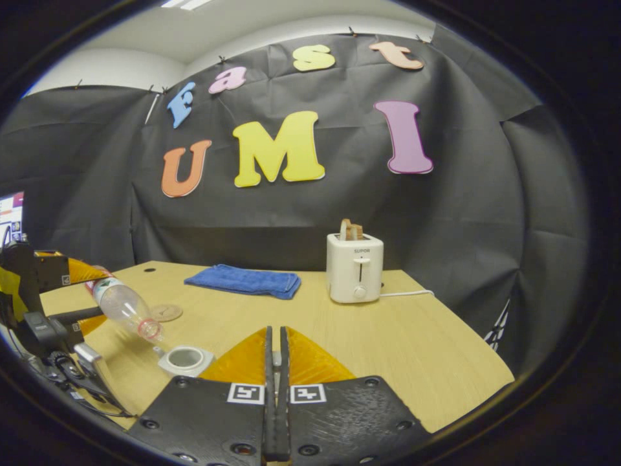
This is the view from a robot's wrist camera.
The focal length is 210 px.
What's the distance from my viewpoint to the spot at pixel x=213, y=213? 0.755 meters
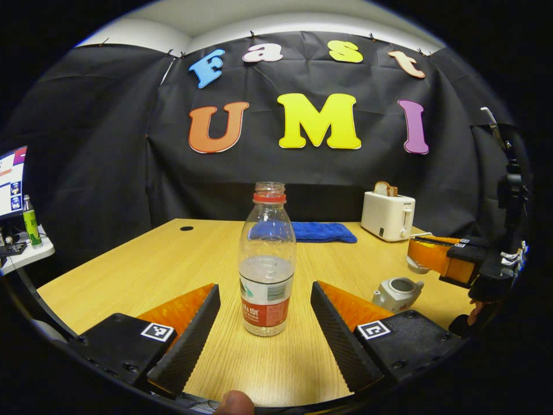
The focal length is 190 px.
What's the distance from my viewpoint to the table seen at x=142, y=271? 0.301 meters
